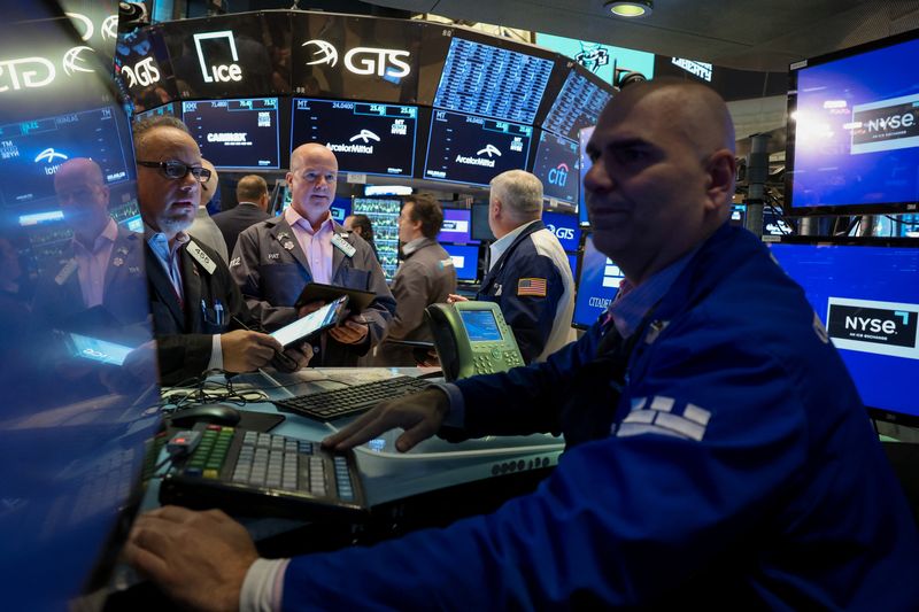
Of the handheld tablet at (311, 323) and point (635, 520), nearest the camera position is point (635, 520).
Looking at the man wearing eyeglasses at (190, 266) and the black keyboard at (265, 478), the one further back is the man wearing eyeglasses.
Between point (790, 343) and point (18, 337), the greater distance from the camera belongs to point (790, 343).
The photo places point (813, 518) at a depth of 122 centimetres.
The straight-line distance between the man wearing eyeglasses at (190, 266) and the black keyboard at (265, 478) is 118 centimetres.
